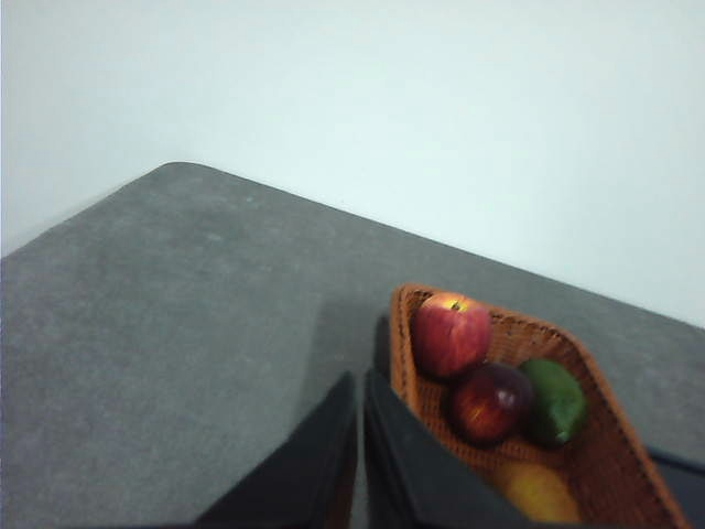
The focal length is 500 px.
With columns numbered from the left edge, is the column shift that would bring the green fruit at column 559, row 410 to the centre positive or negative?
negative
Which piece, right or left, would the red apple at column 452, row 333 land in if the picture were sliced top to bottom at a point between the red apple and the green fruit at column 559, row 410?
left
